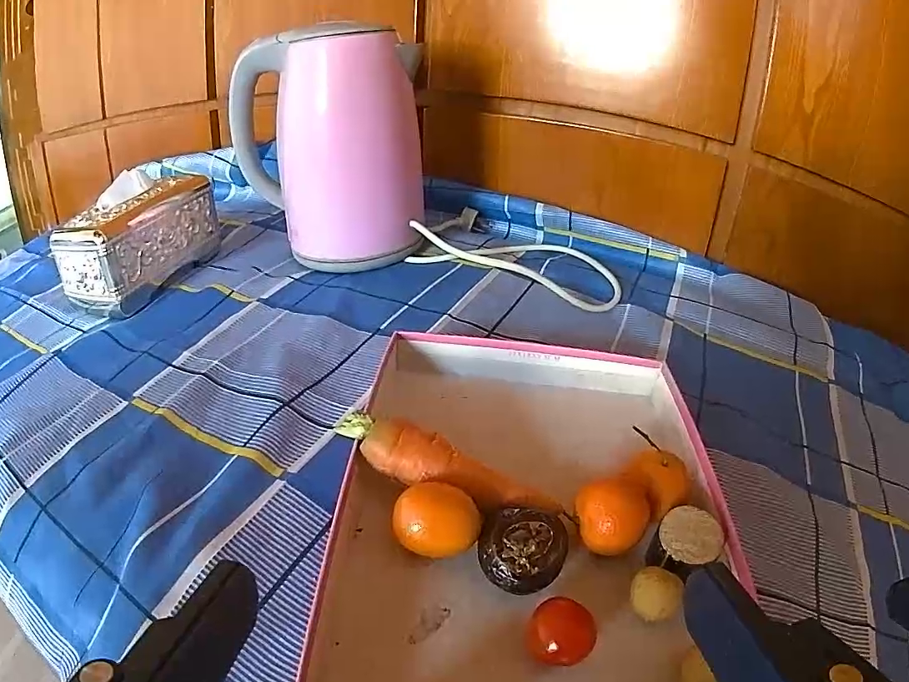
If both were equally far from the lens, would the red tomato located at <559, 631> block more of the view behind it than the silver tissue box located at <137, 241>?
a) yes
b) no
b
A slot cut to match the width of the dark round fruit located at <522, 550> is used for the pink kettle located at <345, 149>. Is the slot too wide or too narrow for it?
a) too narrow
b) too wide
a
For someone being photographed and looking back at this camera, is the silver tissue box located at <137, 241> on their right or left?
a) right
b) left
a
